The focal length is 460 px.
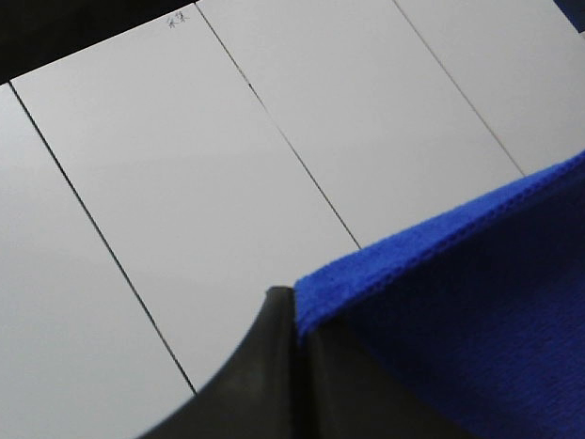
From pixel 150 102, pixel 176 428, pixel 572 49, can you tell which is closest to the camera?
pixel 176 428

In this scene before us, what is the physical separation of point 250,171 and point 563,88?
30.41 inches

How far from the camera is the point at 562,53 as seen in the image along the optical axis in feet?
3.632

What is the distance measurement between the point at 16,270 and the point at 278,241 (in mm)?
446

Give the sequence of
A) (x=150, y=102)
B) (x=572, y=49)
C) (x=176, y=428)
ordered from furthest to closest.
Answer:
(x=572, y=49)
(x=150, y=102)
(x=176, y=428)

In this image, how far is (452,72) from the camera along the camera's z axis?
1054mm

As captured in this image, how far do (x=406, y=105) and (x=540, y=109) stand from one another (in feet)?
1.064

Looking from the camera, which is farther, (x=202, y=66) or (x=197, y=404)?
(x=202, y=66)

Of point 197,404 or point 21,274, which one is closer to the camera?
point 197,404

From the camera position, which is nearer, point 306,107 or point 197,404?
point 197,404

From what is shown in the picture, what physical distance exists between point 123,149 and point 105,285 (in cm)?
25.2

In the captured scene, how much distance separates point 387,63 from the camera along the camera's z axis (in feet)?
3.374

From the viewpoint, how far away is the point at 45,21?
1.888 metres

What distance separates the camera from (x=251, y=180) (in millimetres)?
911

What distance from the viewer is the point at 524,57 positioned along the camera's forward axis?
1.088 meters

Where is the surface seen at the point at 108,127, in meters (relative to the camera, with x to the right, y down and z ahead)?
(-0.345, -0.174, 0.871)

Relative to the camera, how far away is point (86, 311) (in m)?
0.784

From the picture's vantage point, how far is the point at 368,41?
1.029 meters

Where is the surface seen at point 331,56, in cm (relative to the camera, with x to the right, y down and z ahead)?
(8.6, -35.7, 100.5)

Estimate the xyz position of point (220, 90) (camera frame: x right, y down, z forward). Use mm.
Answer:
(-146, -262, 933)

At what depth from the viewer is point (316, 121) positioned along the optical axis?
97.0 centimetres

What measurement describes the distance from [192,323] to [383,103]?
602mm

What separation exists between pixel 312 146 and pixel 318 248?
214 millimetres
